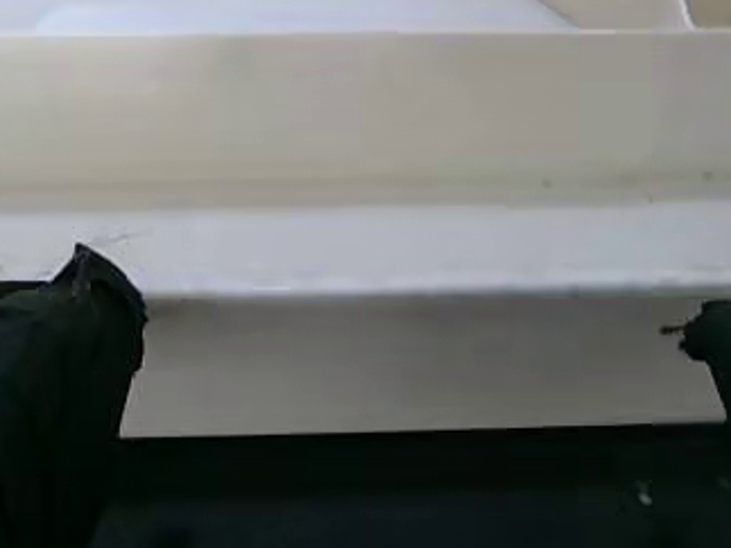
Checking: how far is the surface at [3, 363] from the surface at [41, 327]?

Best guess: 7 mm.

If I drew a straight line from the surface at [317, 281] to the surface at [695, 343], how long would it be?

The distance is about 33 mm.

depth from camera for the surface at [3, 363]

Depth: 69 mm.

